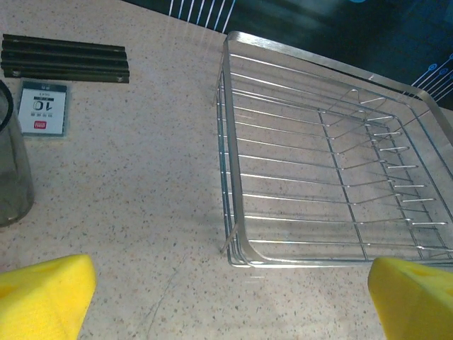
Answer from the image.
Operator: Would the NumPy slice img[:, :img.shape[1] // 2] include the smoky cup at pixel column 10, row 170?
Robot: yes
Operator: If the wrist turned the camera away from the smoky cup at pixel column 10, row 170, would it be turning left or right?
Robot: right
